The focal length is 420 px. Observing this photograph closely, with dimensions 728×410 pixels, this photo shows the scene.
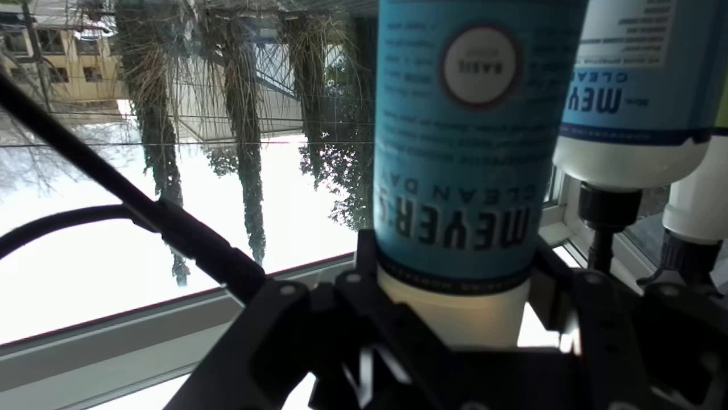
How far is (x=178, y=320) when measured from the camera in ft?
1.322

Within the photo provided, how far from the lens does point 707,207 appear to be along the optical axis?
0.274 meters

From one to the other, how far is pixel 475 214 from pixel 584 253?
63.1 cm

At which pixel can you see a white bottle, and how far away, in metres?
(699,200), 0.274 metres

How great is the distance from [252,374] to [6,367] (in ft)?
1.255

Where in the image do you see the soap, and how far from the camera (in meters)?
[471, 137], 0.109 meters

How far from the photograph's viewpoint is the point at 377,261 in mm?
138

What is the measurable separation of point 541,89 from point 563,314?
0.214 ft

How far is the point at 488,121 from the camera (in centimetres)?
10.7

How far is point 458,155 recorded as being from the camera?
11.1 cm

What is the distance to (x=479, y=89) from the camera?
10.4 centimetres

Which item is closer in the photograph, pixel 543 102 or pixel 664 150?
pixel 543 102

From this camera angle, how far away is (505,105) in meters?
0.105

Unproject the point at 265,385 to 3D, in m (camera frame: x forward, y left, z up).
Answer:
(0.093, 0.023, -0.040)

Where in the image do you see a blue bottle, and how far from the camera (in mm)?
(631, 108), 168 mm

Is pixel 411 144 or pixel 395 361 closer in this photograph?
pixel 395 361

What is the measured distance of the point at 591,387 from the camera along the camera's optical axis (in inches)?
2.90

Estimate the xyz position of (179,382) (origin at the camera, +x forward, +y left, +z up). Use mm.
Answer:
(398, 179, -168)

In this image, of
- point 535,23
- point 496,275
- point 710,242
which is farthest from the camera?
point 710,242

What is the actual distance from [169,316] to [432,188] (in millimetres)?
367
